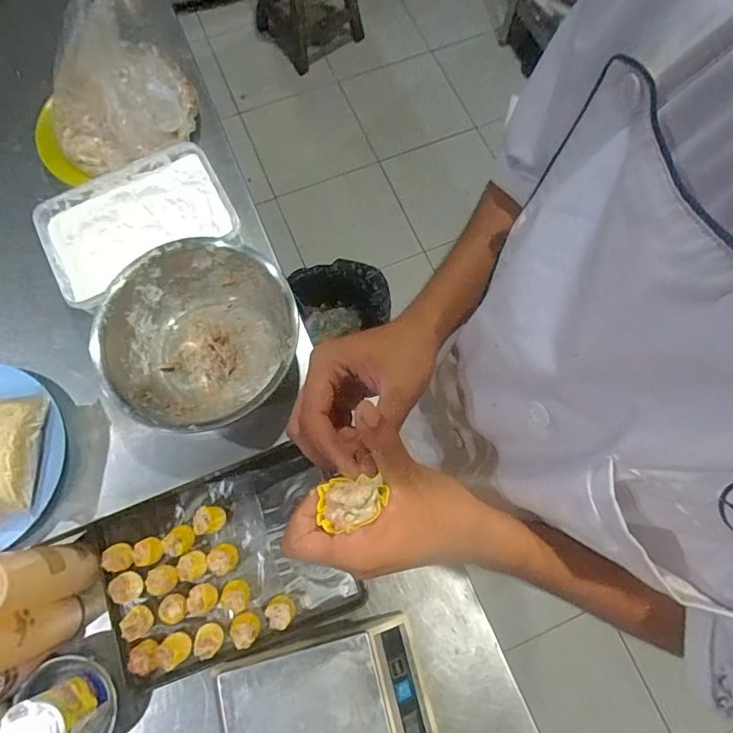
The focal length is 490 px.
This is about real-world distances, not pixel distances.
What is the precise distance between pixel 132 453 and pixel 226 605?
224 millimetres

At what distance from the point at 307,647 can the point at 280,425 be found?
0.265m

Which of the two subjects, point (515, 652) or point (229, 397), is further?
point (515, 652)

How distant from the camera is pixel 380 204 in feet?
6.081

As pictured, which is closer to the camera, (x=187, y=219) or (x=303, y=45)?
(x=187, y=219)

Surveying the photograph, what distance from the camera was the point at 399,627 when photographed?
23.36 inches

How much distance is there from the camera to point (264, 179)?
1710 mm

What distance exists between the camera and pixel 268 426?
0.630 metres

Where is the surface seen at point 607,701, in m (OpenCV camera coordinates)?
(0.634, 0.881, 1.282)

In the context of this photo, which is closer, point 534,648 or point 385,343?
point 385,343

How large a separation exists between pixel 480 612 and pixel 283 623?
256 millimetres

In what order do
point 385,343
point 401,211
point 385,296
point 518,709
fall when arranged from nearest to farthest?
1. point 385,343
2. point 518,709
3. point 385,296
4. point 401,211

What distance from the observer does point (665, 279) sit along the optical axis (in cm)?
20.5

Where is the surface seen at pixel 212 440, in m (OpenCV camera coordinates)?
(-0.194, 0.093, 0.614)

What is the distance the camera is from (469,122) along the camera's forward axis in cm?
190.1

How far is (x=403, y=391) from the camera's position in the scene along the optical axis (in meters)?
0.344

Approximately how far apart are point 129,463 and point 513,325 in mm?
494

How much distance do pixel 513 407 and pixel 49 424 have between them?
55.0 cm

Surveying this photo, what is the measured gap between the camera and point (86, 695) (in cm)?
56.6

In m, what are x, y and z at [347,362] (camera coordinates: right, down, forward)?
(-0.014, -0.003, 0.355)

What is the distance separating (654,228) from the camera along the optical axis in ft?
0.666

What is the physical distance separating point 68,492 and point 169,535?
0.432ft

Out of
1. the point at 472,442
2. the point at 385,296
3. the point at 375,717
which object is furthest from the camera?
the point at 385,296
